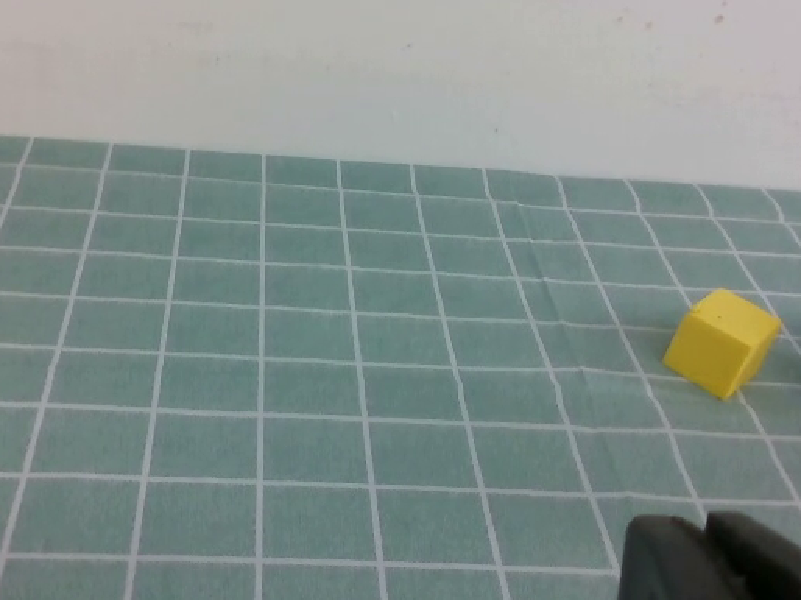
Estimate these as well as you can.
the depth at the yellow cube at 720,342? No need to be exact. Answer in a sentence.
Answer:
Its depth is about 46 centimeters.
Hey, how wide's the yellow cube at 720,342? No need to be exact. Tell me briefly.
Answer:
Just about 4 centimeters.
